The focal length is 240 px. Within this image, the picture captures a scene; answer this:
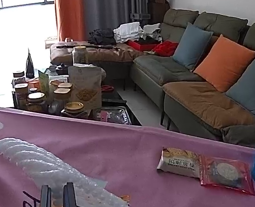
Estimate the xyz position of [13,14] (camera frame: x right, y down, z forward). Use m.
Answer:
(-1.756, -1.519, 3.488)

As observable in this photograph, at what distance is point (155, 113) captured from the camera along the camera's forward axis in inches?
81.59

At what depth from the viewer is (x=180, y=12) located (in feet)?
8.663

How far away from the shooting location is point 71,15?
333.0cm

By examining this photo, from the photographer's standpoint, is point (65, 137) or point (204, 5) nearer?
point (65, 137)

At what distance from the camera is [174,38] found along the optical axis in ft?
8.253

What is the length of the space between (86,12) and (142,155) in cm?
343.9

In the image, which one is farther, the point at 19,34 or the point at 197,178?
the point at 19,34

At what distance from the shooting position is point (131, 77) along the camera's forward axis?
7.899ft

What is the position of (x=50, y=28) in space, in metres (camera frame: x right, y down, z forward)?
(-1.195, -1.256, 3.720)

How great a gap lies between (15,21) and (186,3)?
265.4 centimetres

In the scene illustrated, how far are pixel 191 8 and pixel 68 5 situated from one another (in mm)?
1709

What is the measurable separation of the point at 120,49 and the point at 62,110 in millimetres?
1679

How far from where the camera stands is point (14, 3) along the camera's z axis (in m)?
3.339

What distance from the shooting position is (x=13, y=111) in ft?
1.393

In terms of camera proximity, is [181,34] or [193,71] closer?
[193,71]

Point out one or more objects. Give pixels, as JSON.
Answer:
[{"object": "white foam fruit net", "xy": [53, 168]}]

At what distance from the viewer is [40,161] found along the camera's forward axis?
0.143 metres
